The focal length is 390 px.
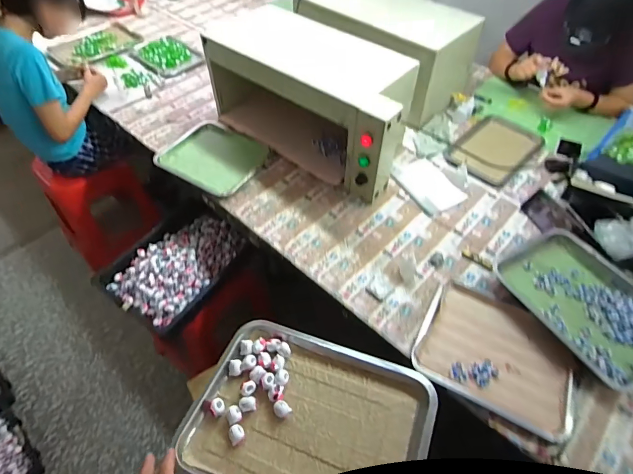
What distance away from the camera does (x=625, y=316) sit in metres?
0.780

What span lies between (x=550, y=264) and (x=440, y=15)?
81.8cm

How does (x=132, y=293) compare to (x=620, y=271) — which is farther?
(x=132, y=293)

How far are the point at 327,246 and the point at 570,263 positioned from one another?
1.812 ft

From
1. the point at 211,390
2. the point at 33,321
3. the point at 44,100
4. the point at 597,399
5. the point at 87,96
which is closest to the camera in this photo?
the point at 211,390

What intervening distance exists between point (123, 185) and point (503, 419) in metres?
1.442

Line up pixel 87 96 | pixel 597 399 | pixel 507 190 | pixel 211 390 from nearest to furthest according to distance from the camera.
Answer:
pixel 211 390
pixel 597 399
pixel 507 190
pixel 87 96

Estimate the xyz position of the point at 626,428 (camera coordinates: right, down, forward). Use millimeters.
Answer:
(550, 341, 689)

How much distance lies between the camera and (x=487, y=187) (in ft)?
3.461

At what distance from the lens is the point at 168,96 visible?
1360mm

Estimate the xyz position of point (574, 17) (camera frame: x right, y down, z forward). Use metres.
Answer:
(0.659, -0.561, 0.990)

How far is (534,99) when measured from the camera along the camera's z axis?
45.50 inches

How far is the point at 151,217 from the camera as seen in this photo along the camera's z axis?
62.81 inches

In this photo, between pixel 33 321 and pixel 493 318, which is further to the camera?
pixel 33 321

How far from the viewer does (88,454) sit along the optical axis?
1263 mm

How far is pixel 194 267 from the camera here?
1117 mm

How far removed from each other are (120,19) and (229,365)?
175.0cm

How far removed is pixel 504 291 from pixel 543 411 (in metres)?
0.243

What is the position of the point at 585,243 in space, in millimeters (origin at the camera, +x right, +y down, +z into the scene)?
(602, 15, 869)

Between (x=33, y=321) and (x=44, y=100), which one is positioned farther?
(x=33, y=321)

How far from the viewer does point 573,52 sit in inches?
41.76

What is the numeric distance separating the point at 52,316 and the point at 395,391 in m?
1.507

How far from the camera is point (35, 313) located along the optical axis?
1.553m
